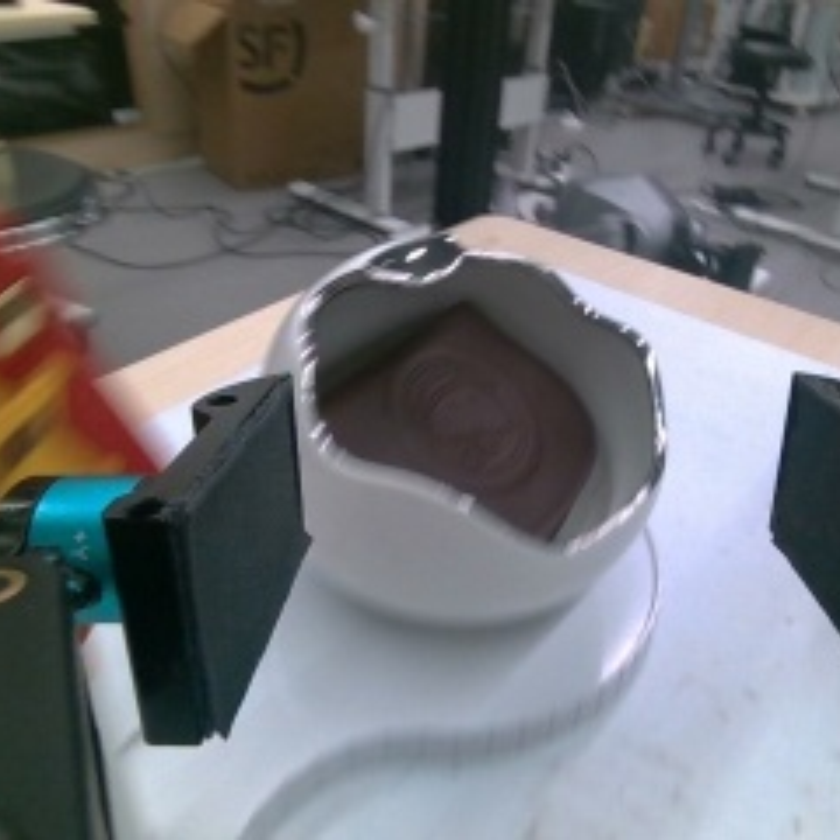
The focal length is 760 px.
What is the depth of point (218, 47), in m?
2.17
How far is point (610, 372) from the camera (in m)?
0.28
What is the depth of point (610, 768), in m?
0.23
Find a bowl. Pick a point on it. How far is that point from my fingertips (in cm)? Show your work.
Where the fingertips would meet: pixel (542, 462), depth ≈ 11.2 cm
Bowl: pixel (474, 474), depth ≈ 25.6 cm
Ahead = object depth - fingertip depth = 25.6 - 11.2 = 14.4 cm
Right of the fingertips ≈ -0.9 cm
Down from the fingertips ≈ 1.3 cm
Distance = √(ahead² + right² + down²) = √(14.4² + (-0.9)² + 1.3²) = 14.5 cm
